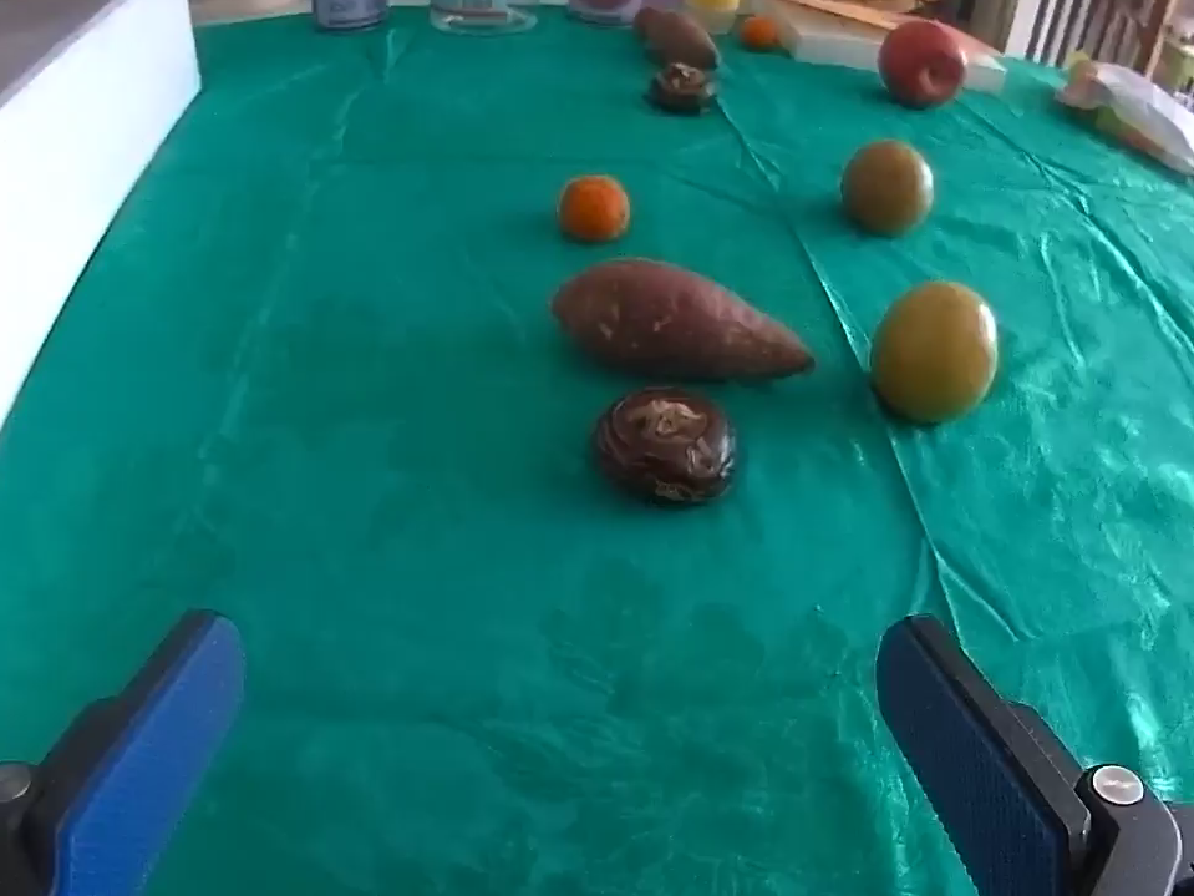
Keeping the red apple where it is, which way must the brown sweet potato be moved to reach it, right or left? right
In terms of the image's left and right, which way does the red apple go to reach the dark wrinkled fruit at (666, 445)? left
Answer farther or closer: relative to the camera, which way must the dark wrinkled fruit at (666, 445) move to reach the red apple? farther
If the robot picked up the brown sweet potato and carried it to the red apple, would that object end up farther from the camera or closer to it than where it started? farther
